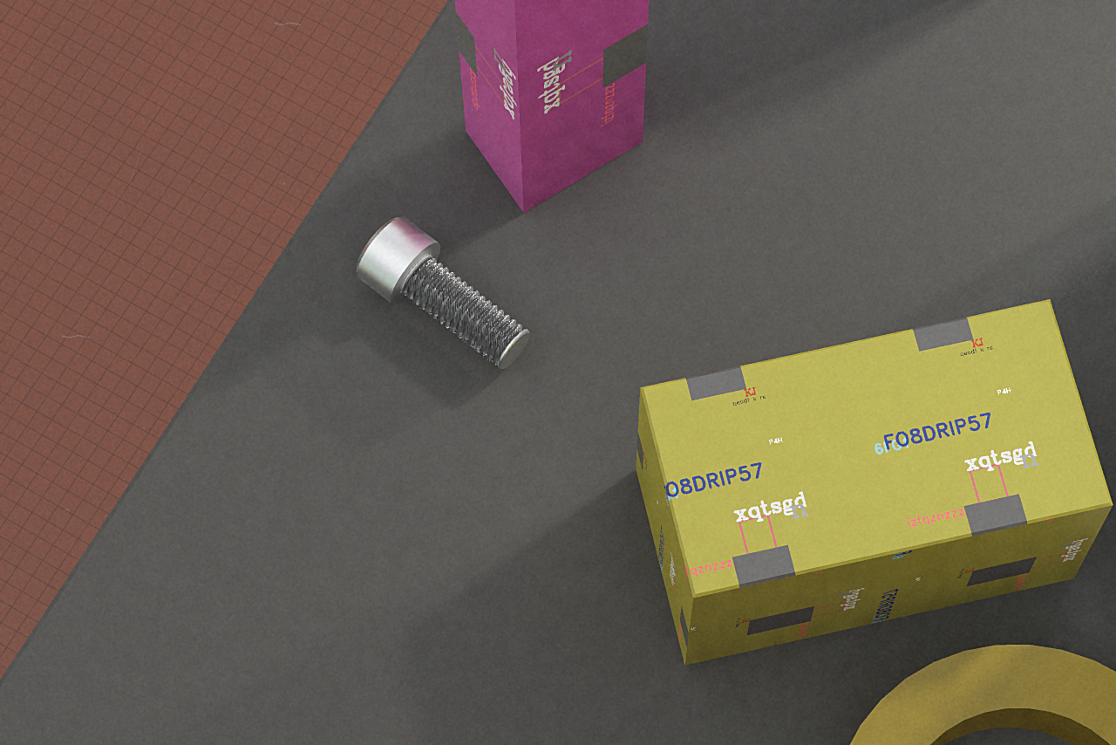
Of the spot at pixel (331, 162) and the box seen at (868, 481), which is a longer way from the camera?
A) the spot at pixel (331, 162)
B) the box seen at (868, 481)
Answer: A)
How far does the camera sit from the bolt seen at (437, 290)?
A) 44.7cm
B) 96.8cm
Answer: B)
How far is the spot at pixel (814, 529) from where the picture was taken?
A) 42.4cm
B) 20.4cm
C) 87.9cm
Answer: C)
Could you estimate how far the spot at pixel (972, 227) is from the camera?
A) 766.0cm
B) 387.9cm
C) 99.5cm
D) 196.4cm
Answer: C)
